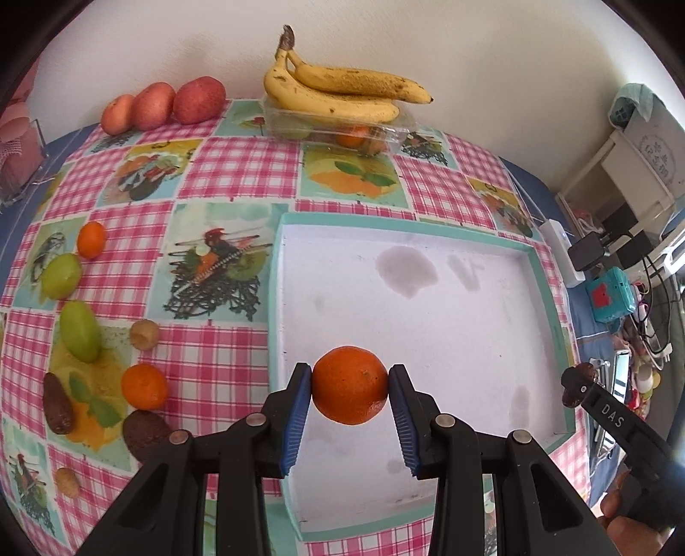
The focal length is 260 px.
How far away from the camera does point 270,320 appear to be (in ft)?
0.513

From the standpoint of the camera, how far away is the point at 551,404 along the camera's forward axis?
8.32 inches

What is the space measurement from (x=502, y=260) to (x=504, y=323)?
8.2 centimetres

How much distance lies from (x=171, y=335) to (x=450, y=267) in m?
0.252

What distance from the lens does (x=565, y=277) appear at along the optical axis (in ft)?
0.999

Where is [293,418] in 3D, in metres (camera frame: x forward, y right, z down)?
(0.076, -0.017, 0.037)

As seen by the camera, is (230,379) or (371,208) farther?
(371,208)

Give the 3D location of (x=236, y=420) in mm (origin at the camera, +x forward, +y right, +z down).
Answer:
(153, -75, 80)

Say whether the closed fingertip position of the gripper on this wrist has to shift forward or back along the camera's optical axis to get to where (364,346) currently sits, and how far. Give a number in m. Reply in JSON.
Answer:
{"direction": "forward", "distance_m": 0.061}

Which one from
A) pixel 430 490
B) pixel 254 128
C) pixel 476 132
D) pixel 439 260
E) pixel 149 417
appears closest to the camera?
pixel 149 417

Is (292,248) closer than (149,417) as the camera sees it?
No

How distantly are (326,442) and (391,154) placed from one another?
34.0 centimetres

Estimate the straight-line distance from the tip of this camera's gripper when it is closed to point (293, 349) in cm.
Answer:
6.1

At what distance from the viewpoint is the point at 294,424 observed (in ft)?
0.252

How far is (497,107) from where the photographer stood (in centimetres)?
32.7

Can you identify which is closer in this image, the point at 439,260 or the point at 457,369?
the point at 457,369

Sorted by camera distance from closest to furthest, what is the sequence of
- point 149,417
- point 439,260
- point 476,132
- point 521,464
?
point 521,464 < point 149,417 < point 439,260 < point 476,132

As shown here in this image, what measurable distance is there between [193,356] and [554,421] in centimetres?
35.9

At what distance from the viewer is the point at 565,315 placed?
277 mm

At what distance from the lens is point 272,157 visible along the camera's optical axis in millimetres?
251

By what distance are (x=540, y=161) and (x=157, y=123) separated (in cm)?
74.5

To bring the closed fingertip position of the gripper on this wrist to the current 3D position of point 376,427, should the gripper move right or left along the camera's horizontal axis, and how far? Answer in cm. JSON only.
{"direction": "right", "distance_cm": 2.1}

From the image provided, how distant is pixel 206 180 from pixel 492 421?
1.172 ft

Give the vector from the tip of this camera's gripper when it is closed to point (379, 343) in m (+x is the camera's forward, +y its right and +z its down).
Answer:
(0.065, 0.025, -0.002)

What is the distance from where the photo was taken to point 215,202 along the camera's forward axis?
21.2cm

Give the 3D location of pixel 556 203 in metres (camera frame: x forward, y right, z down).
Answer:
(0.432, 0.485, -0.226)

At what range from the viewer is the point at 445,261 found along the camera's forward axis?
243mm
